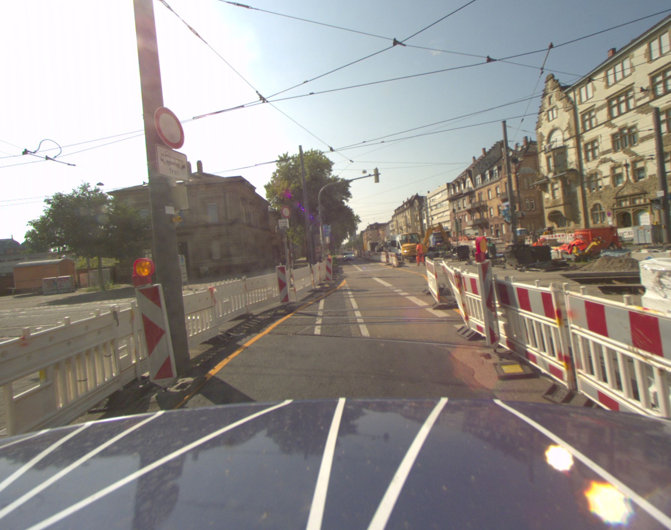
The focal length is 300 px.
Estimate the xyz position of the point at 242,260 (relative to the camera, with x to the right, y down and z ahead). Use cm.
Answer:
(-986, -58, 3236)

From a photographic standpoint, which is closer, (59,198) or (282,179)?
(59,198)

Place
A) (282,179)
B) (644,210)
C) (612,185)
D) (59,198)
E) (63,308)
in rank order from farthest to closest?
1. (282,179)
2. (612,185)
3. (644,210)
4. (59,198)
5. (63,308)

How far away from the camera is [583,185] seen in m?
34.9

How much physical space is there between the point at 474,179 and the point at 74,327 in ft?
219

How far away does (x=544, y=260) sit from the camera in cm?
1367

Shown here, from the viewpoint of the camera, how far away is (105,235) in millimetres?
24548

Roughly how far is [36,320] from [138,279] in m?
21.4

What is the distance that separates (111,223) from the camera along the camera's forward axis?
82.8 feet

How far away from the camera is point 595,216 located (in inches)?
1351

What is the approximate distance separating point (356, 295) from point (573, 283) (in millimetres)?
7582

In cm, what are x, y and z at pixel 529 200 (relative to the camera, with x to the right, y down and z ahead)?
(3140, -1043, 4733)

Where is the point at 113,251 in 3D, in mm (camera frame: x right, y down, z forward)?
(-19257, -1247, 26667)

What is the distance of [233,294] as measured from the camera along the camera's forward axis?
7708mm

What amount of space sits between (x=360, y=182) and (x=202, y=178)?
2383 cm

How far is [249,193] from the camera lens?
3670 cm

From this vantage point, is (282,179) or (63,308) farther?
(282,179)

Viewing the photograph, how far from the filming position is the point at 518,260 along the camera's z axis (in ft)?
45.4

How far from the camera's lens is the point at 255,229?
38018 mm

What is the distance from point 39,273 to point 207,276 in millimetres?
14278

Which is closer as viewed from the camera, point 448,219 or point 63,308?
point 63,308

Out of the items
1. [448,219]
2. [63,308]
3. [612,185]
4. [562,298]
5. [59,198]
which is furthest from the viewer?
[448,219]

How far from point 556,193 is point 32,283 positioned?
58316mm
